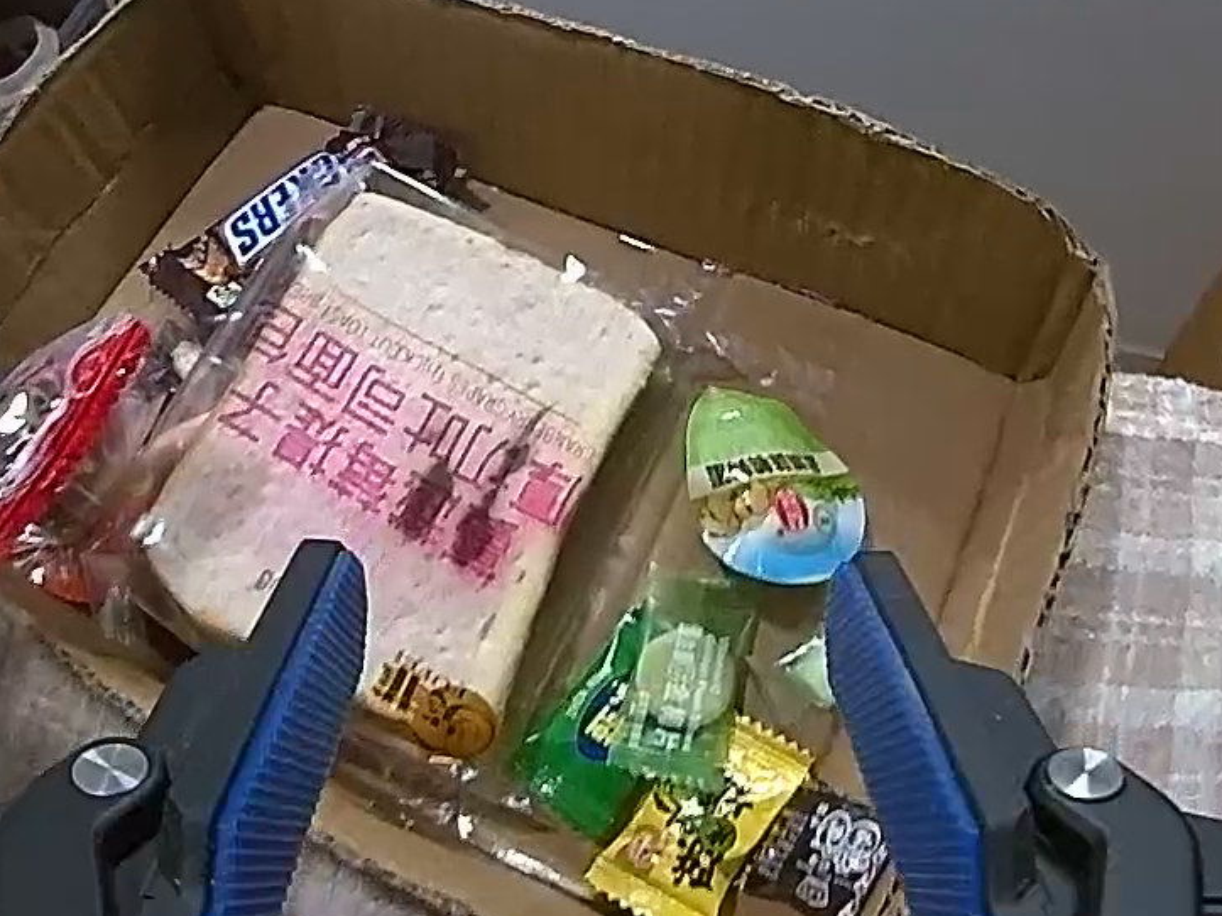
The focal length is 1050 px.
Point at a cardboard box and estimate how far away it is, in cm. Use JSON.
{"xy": [950, 315], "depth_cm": 23.9}
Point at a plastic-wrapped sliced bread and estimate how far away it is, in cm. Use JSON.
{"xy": [425, 406], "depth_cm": 20.7}
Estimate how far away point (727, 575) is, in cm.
21.8
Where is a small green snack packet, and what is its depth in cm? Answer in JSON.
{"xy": [668, 734], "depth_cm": 19.8}
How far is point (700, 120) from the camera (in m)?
0.237
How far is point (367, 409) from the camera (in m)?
0.203
